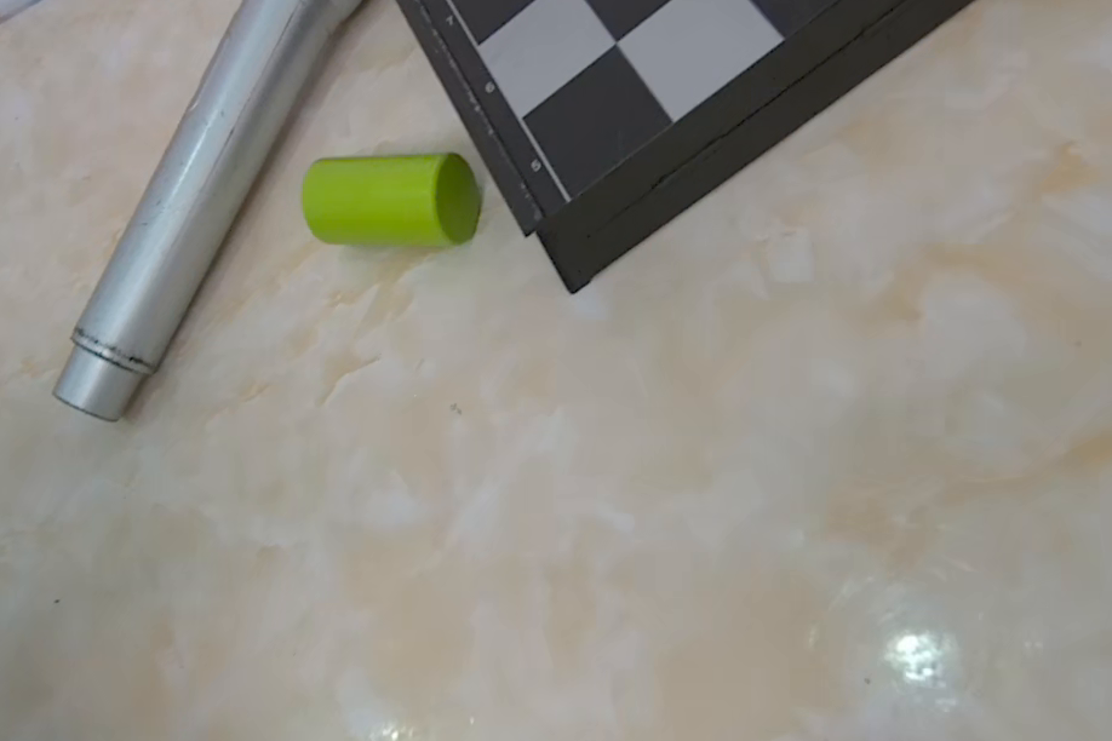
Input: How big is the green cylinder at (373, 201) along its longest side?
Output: Best guess, 6.3 cm.
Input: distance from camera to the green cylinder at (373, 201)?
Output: That's 28.2 cm.
